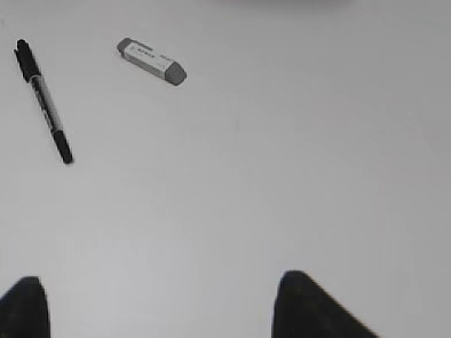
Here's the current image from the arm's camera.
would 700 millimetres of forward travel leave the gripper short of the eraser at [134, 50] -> no
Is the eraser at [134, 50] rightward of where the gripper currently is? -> no
